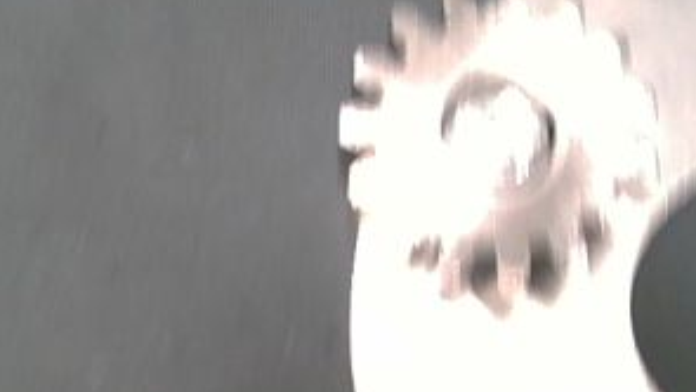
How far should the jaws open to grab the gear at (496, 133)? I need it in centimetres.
~4.8cm.
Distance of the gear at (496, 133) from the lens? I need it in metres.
~0.121m.
